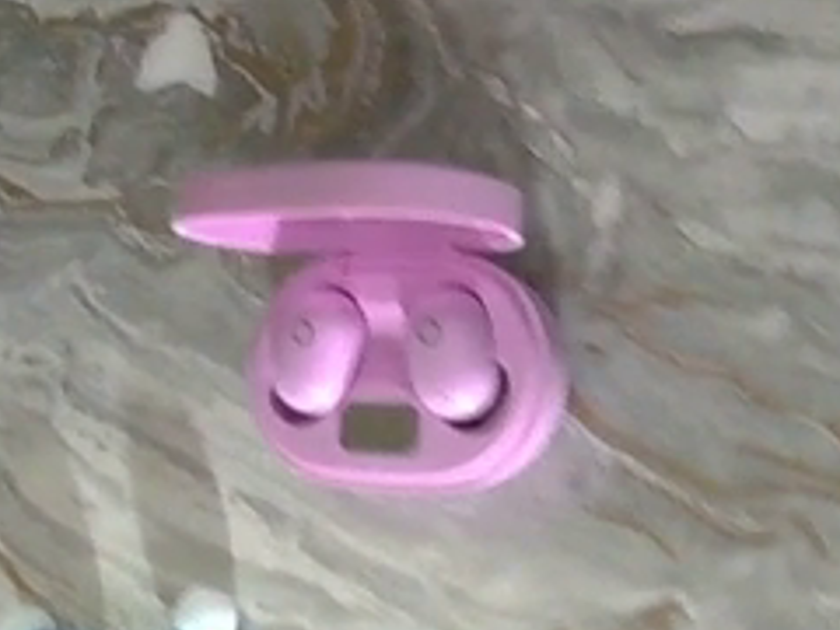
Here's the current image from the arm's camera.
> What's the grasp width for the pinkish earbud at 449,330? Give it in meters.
Close to 0.015 meters.
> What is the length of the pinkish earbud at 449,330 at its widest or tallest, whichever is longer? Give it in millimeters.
It's 22 millimeters long.
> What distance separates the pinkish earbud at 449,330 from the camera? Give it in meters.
0.224 meters or so.
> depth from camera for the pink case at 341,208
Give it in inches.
7.9 inches or so.
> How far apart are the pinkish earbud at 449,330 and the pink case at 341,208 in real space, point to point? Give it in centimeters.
approx 3.4 centimeters
